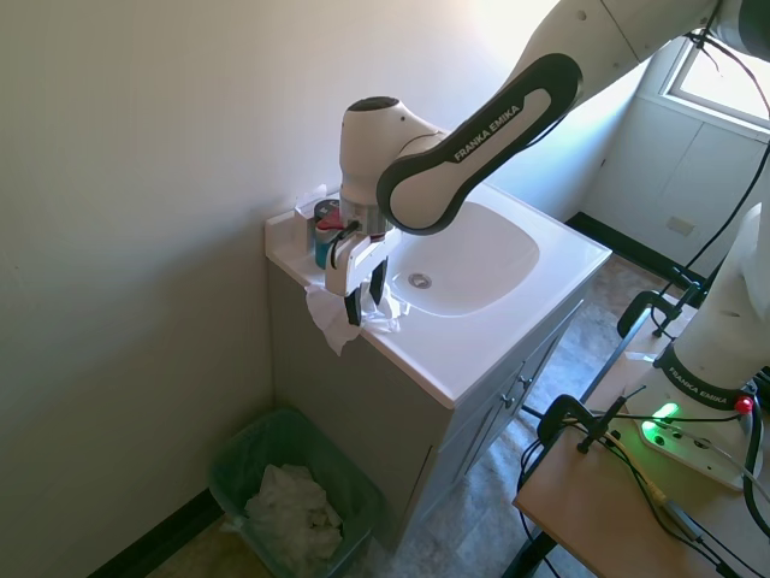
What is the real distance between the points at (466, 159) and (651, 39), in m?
0.21
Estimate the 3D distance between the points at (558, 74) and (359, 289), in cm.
40.3
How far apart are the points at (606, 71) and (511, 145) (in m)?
0.12
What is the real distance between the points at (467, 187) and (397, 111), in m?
0.15
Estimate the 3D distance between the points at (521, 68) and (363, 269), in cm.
34.4
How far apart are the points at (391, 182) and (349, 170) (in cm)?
11.0
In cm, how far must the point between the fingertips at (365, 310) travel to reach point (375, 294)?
3.7
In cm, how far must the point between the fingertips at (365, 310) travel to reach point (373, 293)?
3.7
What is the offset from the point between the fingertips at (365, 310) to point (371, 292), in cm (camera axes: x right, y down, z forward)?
1.0, -3.1, 1.9
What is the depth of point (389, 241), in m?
0.78
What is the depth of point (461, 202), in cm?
55.3
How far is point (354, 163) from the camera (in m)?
0.63
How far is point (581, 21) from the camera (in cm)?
48.0
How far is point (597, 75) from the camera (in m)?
0.50
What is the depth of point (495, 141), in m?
0.51
